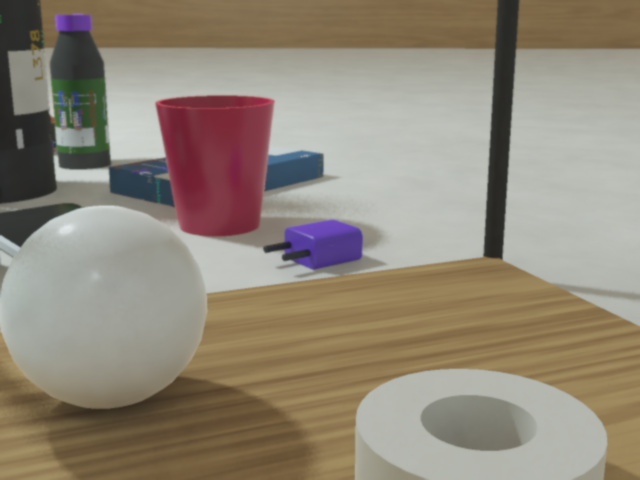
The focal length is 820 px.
**Am I right that the charger @ <320, 244> is closer to the camera than the ball @ <103, 307>, or not? Return a boolean.**
false

**Am I right that the cup @ <216, 160> is closer to the camera than the spot at pixel <341, 399>, or not? Return a boolean.**
false

**Am I right that the spot at pixel <281, 469> is closer to the camera than the bottle @ <79, 96>, or not? Return a boolean.**
true

**Am I right that the spot at pixel <252, 250> is closer to the camera than the spot at pixel <133, 323>, or not? Return a boolean.**
false

**Am I right that the spot at pixel <213, 330> is closer to the camera than the spot at pixel <580, 429>, or not? Return a boolean.**
false

**Quick one: depth of the spot at pixel <182, 303>? A rough figure will do. Spell it out.**
two hundred fifty-seven millimetres

